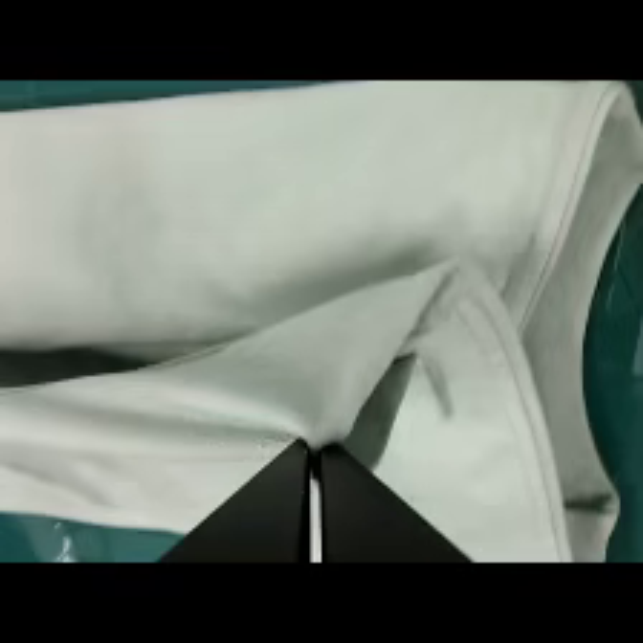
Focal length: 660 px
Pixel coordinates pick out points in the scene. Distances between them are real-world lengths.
Compute the norm of the vector from point column 271, row 492 to point column 368, row 500. Round it.

2 cm

depth from camera for point column 374, row 509
1: 27 cm
2: 12 cm
3: 6 cm

2

How far back from the lens is point column 271, row 492?
1: 13 cm
2: 9 cm

1

Can you tell how far point column 368, row 500 is from the camera?
1: 24 cm
2: 13 cm

2

Distance of point column 374, row 509 relative to point column 345, row 472?
1: 4 cm
2: 2 cm

2

What's the range from the camera to point column 345, row 472?
1: 9 cm
2: 14 cm
3: 23 cm
4: 6 cm

2

